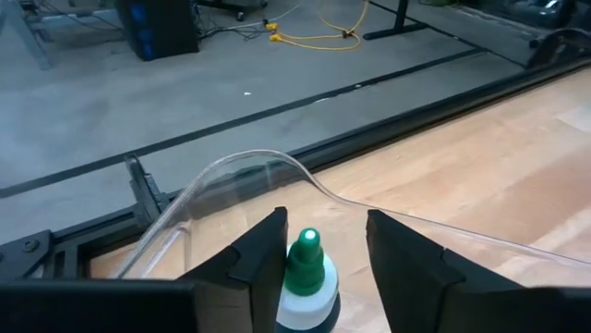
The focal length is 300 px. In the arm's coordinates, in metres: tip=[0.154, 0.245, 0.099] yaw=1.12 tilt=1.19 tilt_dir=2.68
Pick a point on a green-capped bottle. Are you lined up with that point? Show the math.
Green-capped bottle: pixel (307, 268)
Going straight down, the gripper lands: below the image
Offset right in the image ≈ -0.007 m
Offset up in the image ≈ -0.018 m, after correcting for the viewing angle (in raw pixels, the point is above the landing spot)
Image right, in the arm's axes = (cos(yaw), sin(yaw)) = (cos(1.12), sin(1.12)) = (0.436, 0.900)
Image up, in the arm's axes = (-sin(yaw), cos(yaw)) = (-0.900, 0.436)
Move = offset right × image right + offset up × image up = -0.007 × (0.436, 0.900) + (-0.018) × (-0.900, 0.436) = (0.013, -0.014) m
New position = tip + move = (0.154, 0.245) + (0.013, -0.014) = (0.167, 0.231) m
Length of the move = √(0.013² + (-0.014)²) = 0.019 m
Lined up (within 0.02 m)? 0.019 < 0.02, so yes
